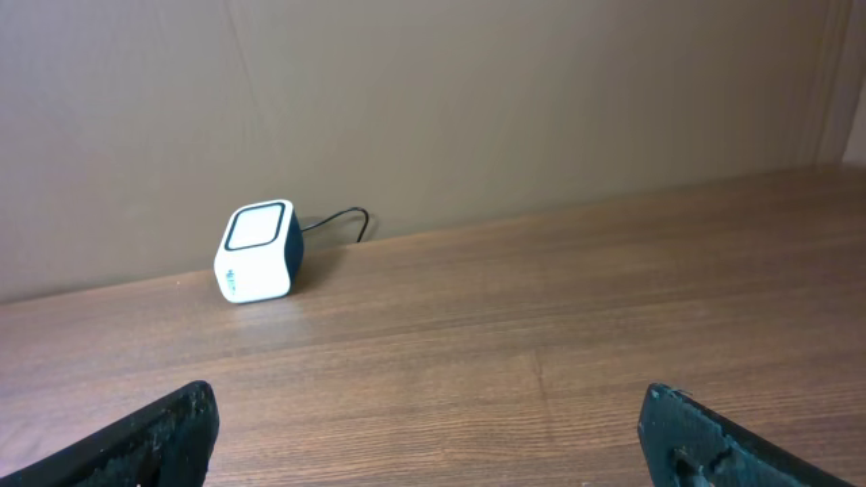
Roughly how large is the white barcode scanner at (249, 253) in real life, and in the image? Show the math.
True size ≈ 10.5 cm
Edge pixels: (215, 259), (301, 244)
Size in pixels = √((301 - 215)² + (259 - 244)²) = 87 px
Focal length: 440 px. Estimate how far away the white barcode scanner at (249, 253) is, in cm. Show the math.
Depth = focal length × true size / size in pixels = 440 × 10.5 / 87 = 53.1 cm
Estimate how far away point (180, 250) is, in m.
0.675
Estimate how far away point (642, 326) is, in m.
0.375
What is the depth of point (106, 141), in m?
0.601
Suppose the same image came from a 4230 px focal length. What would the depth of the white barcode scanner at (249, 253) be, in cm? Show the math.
Depth = focal length × true size / size in pixels = 4230 × 10.5 / 87 = 510.5 cm
